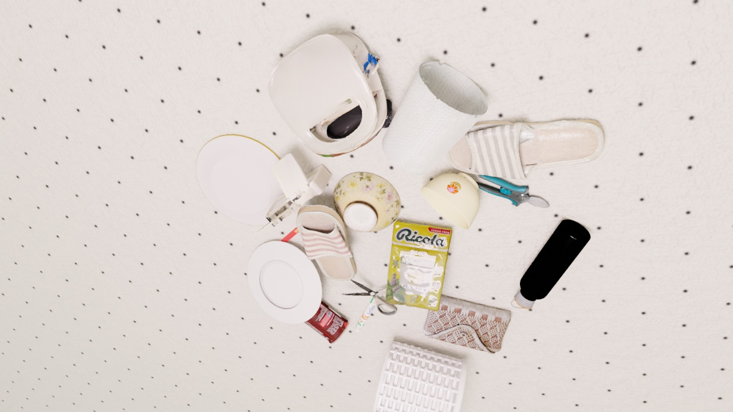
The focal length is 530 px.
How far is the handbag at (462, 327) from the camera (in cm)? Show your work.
Opposite edges: (427, 313), (505, 332)
Physical size across the line of sight ≈ 18.4 cm
Size in pixels = √((505 - 427)² + (332 - 313)²) = 80 px
Distance from the camera = focal length × physical size / size in pixels = 530 × 18.4 / 80 = 121.9 cm
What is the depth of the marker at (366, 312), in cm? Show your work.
Opposite edges: (378, 294), (357, 331)
Physical size across the line of sight ≈ 10.4 cm
Size in pixels = √((378 - 357)² + (331 - 294)²) = 43 px
Distance from the camera = focal length × physical size / size in pixels = 530 × 10.4 / 43 = 128.2 cm
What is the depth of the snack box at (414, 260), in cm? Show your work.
Opposite edges: (423, 224), (412, 306)
Physical size across the line of sight ≈ 17.5 cm
Size in pixels = √((423 - 412)² + (306 - 224)²) = 83 px
Distance from the camera = focal length × physical size / size in pixels = 530 × 17.5 / 83 = 111.7 cm
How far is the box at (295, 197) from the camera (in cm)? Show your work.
Opposite edges: (287, 153), (261, 230)
Physical size across the line of sight ≈ 16.0 cm
Size in pixels = √((287 - 261)² + (230 - 153)²) = 81 px
Distance from the camera = focal length × physical size / size in pixels = 530 × 16.0 / 81 = 104.7 cm
